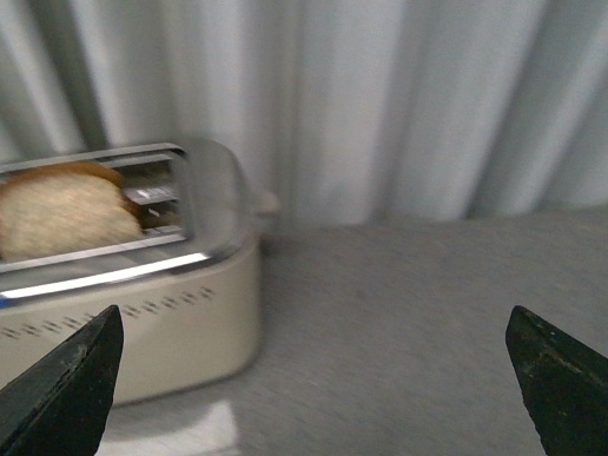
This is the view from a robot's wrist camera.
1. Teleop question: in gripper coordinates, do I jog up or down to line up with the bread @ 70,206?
In the gripper frame, pointing straight at the bread @ 70,206 requires the gripper to move down.
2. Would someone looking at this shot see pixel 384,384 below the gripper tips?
Yes.
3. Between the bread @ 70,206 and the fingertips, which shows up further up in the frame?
The bread @ 70,206 is further up in the frame.
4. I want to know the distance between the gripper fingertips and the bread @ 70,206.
The fingertips are 269 millimetres from the bread @ 70,206.
